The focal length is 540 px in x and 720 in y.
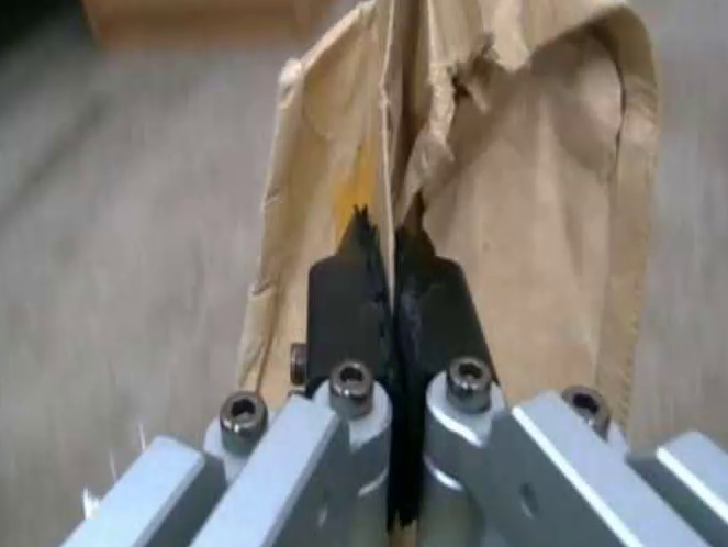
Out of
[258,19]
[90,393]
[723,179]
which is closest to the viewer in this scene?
[90,393]

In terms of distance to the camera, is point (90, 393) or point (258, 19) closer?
point (90, 393)

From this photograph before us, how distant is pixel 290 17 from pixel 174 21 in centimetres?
20.6

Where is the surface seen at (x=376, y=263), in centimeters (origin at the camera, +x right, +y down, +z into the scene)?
(0.3, -0.2, 12.6)

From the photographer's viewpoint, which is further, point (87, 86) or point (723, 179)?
point (87, 86)

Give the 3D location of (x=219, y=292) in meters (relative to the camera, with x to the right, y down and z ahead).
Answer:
(-0.142, 0.014, 0.515)

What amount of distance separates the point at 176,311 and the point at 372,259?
16.71 inches

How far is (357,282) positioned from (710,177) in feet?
1.753

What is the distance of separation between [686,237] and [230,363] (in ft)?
1.341

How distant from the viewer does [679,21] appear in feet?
2.380

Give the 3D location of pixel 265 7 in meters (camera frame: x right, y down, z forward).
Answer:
(-0.151, -0.304, 0.795)

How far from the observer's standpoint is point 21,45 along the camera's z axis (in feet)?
3.373

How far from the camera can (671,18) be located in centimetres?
73.2

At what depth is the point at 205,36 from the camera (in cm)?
84.8

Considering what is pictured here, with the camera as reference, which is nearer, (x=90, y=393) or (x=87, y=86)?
(x=90, y=393)

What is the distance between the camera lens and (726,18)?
2.341 ft

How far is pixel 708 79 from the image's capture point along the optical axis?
2.083 feet

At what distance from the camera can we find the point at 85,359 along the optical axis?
0.484m

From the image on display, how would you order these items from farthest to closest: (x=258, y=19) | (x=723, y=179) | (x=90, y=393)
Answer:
(x=258, y=19) → (x=723, y=179) → (x=90, y=393)

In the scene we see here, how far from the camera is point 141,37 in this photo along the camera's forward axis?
0.878 m

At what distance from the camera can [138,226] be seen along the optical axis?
60.0cm

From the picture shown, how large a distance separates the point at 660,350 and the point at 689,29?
0.448 meters

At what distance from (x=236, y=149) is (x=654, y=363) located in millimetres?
488
